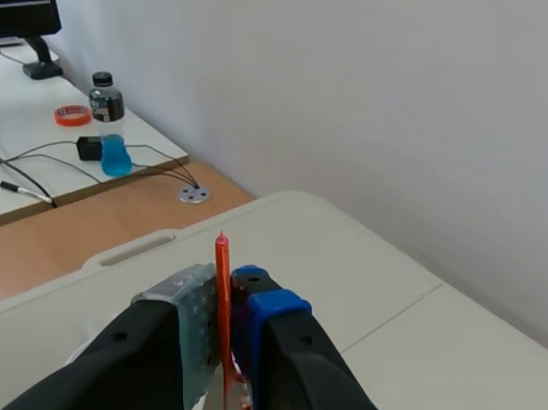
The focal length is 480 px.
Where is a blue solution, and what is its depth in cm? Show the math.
Location: (117, 165)
Endpoints: (111, 135), (119, 175)
Span in pixels = sqrt((119 - 111)**2 + (175 - 135)**2) = 41 px
Real span ~ 8.9 cm
Depth = focal length * real span / span in pixels = 480 * 8.9 / 41 = 104.2 cm
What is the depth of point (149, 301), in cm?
10.4
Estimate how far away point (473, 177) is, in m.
0.662
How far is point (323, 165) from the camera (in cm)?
87.7
